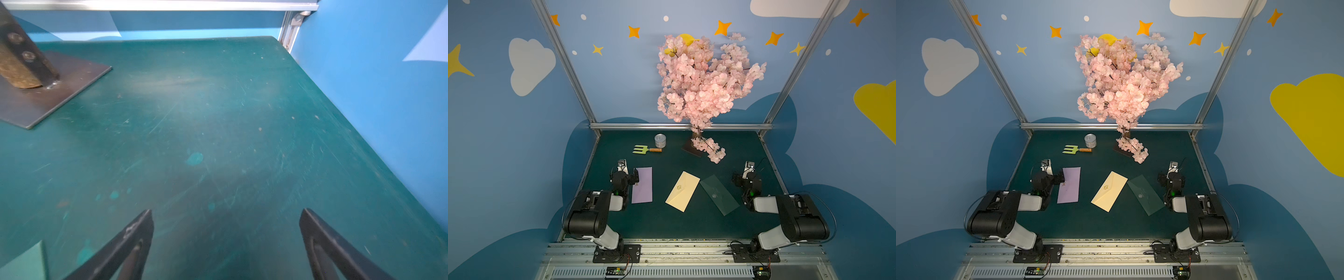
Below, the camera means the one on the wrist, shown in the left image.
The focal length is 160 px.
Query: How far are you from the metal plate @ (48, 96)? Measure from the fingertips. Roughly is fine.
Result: 32 cm
